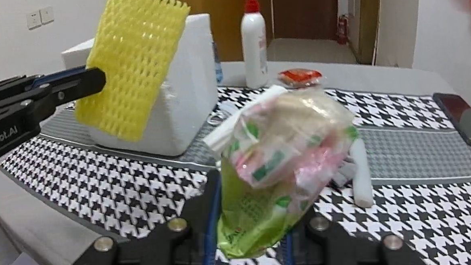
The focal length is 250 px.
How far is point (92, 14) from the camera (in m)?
1.199
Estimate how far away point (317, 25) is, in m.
3.633
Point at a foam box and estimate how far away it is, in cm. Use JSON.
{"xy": [187, 98], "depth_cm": 32.2}
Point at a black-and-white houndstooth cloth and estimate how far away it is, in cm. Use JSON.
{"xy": [440, 234], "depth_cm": 16.6}
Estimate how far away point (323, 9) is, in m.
3.482
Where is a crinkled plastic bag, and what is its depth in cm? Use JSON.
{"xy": [290, 142], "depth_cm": 7.0}
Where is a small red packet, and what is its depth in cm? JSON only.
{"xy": [297, 78], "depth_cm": 46.7}
